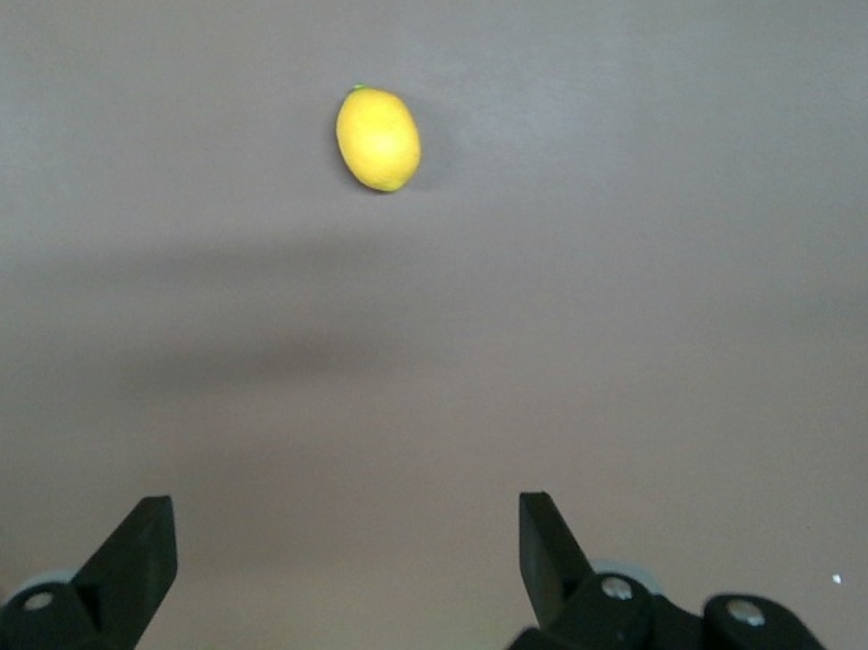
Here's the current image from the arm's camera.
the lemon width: 70 mm
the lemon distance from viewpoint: 456 mm
